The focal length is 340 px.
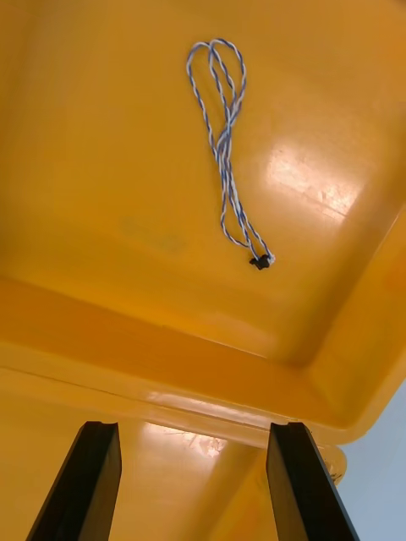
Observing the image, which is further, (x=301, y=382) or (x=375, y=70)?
(x=301, y=382)

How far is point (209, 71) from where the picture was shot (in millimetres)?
205

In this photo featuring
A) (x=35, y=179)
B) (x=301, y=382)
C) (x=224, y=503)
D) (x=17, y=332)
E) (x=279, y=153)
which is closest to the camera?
(x=17, y=332)

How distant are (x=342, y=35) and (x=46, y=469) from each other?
0.398 m

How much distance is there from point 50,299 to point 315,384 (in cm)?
22.1

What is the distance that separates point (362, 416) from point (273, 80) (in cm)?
24.0

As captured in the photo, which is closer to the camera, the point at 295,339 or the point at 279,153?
the point at 279,153

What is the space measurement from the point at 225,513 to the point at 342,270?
0.906 feet

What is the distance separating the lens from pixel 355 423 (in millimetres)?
240

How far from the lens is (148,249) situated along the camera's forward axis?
23.7 centimetres

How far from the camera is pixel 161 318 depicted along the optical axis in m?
0.258

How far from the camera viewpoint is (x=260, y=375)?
10.29 inches

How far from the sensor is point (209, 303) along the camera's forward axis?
261 mm

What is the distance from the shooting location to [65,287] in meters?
0.235

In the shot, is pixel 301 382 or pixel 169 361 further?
pixel 301 382

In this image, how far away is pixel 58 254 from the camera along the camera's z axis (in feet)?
0.743

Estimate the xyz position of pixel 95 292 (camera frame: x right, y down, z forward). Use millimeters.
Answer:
(-73, 16, 241)

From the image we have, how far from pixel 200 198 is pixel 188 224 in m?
0.020

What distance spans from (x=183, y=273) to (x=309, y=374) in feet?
0.482

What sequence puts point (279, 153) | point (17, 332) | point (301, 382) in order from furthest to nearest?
point (301, 382) → point (279, 153) → point (17, 332)

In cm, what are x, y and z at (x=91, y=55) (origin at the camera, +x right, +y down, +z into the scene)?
(-6.0, -12.5, 19.1)

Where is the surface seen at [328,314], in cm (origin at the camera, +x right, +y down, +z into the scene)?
(11.3, 3.8, 28.5)

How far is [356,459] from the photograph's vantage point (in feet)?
1.176
